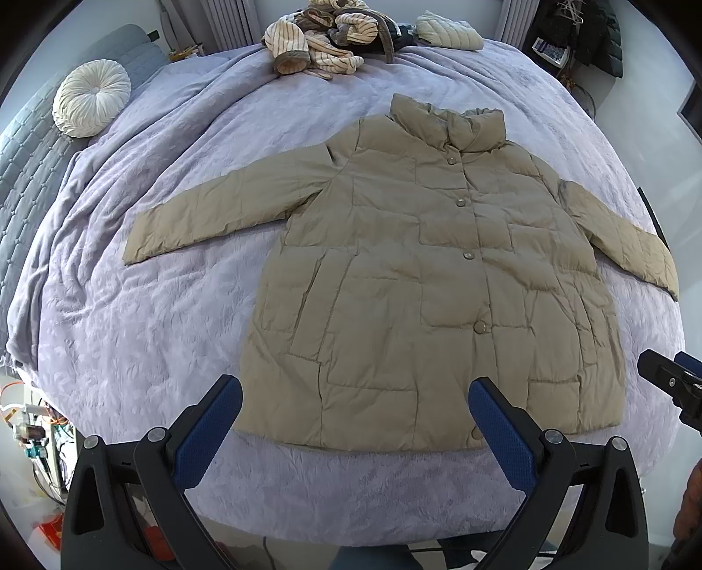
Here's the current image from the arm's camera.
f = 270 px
Is the point at (489, 336) or is the bed at (131, 333) the farther one from the camera? The bed at (131, 333)
distance camera the point at (539, 208)
In centimeters, please. Roughly is fine. Write numbers in words. Thirty-four centimetres
i need the depth for the point at (363, 356)
In centimeters, please. Roughly is fine. Write numbers in words. Twenty-seven centimetres
Tell me how far into the scene the point at (417, 526) sits, measured from the camera. In centimeters, please. Roughly is fine. Write numbers in words. Twenty-one centimetres
Between the point at (195, 233) and the point at (184, 363), which is at greater depth? The point at (195, 233)
Report the depth value at the point at (585, 339). In centimeters, please. Roughly is fine. Write numbers in words. Twenty-six centimetres
